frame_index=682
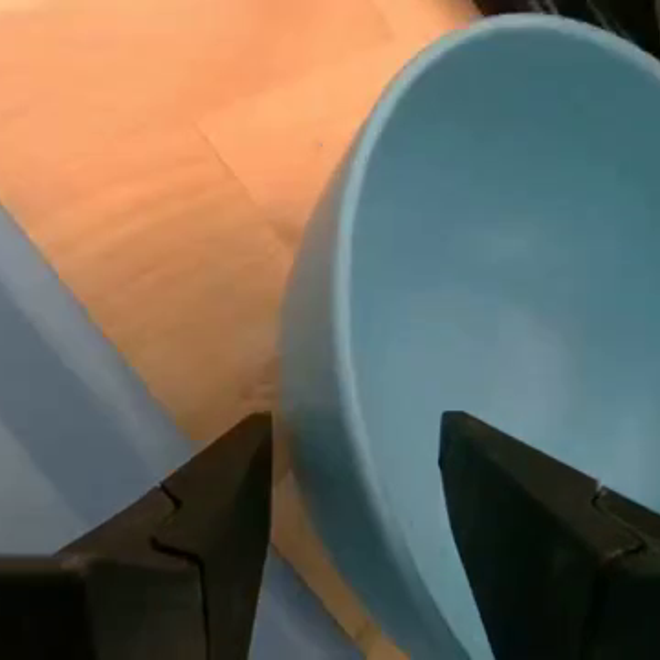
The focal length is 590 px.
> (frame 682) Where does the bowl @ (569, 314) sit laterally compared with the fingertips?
6.8cm to the right
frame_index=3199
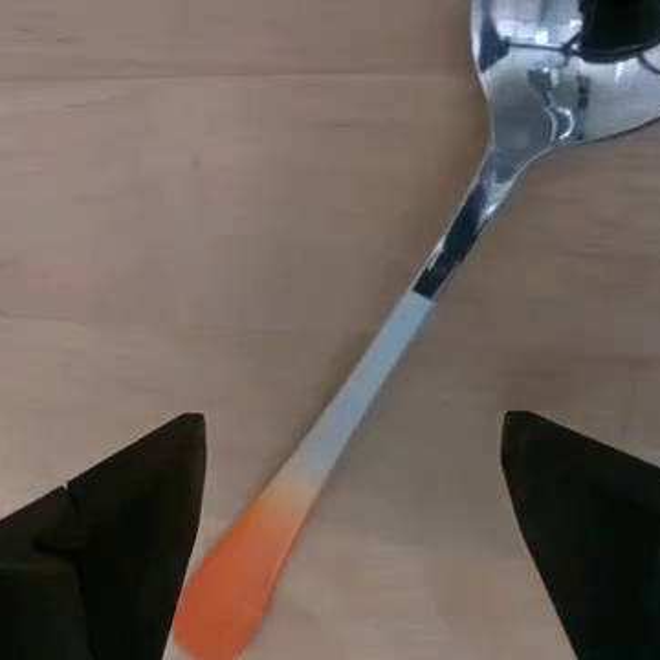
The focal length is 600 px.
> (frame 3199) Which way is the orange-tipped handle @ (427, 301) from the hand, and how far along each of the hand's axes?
1.4cm to the right, 2.3cm up, 0.8cm forward
